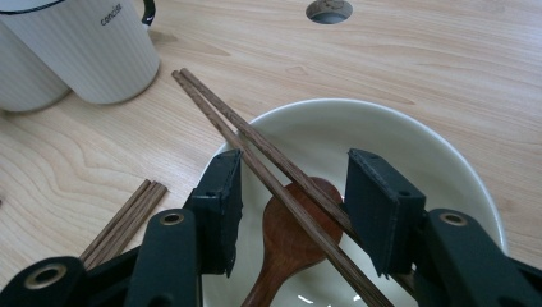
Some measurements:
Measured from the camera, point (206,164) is 213 mm away.
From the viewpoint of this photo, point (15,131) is 259 mm away.
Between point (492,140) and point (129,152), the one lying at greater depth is point (129,152).
